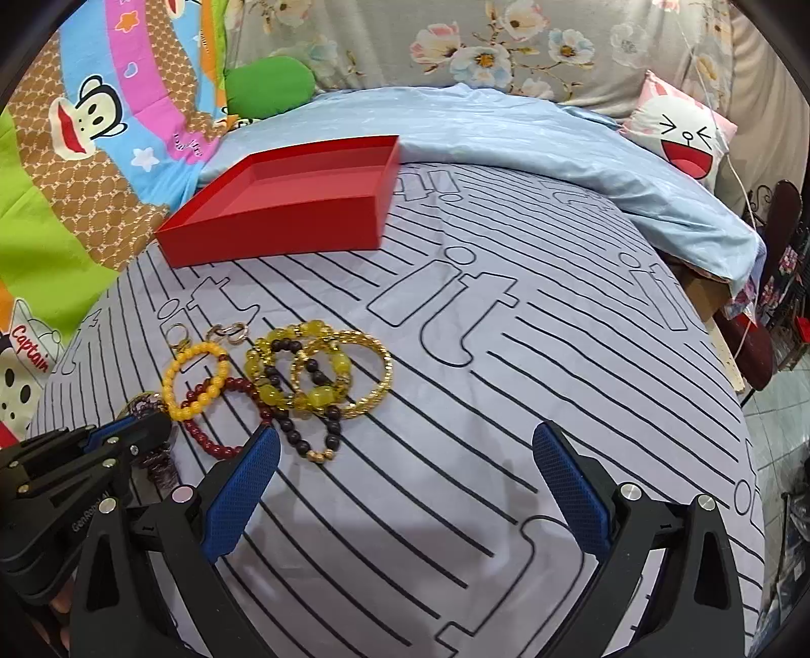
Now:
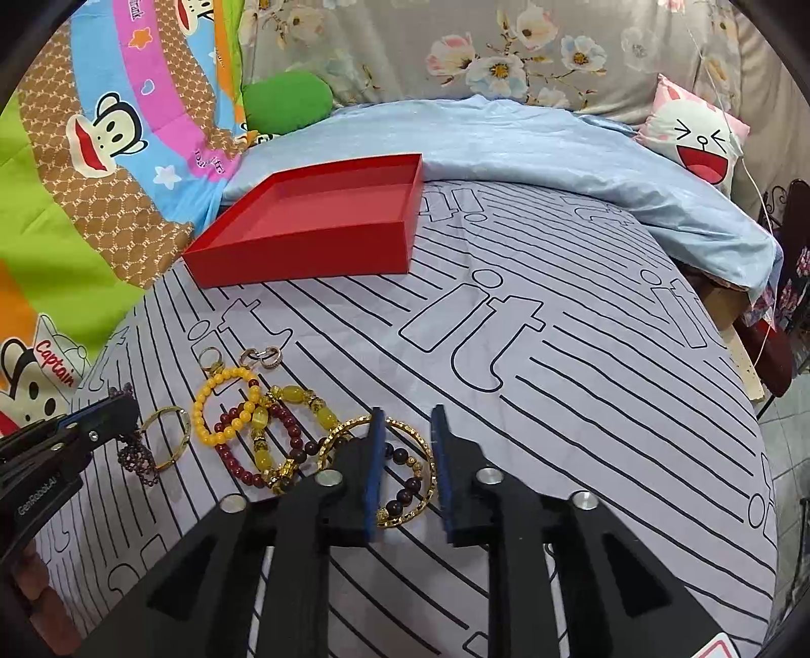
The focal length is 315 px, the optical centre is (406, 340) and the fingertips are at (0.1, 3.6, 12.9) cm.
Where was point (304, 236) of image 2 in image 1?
[274, 211]
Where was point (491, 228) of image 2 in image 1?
[466, 207]
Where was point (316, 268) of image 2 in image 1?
[286, 245]
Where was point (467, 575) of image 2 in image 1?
[442, 565]
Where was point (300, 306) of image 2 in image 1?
[269, 282]
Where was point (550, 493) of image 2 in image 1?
[523, 473]
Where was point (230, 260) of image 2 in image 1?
[202, 238]
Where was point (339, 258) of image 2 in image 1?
[310, 235]
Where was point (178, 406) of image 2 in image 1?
[147, 388]
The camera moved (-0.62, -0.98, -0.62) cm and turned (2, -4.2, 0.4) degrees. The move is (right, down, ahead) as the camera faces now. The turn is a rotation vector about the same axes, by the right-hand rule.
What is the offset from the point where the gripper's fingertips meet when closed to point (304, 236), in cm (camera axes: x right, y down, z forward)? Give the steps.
Match in image 1: (274, 211)
Lens distortion: too large to triangulate
Depth: about 24.3 cm
Right of the camera: about -8.5 cm
Down from the camera: about -8.8 cm
Offset = (right, down, depth) - fingertips = (-8.5, -8.8, 24.3) - (0.1, 3.6, 12.9) = (-8.6, -12.4, 11.4) cm
Between the fingers? no
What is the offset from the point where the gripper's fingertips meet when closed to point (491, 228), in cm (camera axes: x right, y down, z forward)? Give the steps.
Match in image 1: (466, 207)
Lens distortion: too large to triangulate
Depth: about 31.2 cm
Right of the camera: about 9.0 cm
Down from the camera: about -12.0 cm
Offset = (right, down, depth) - fingertips = (9.0, -12.0, 31.2) - (0.1, 3.6, 12.9) = (8.9, -15.6, 18.3) cm
Between the fingers? no
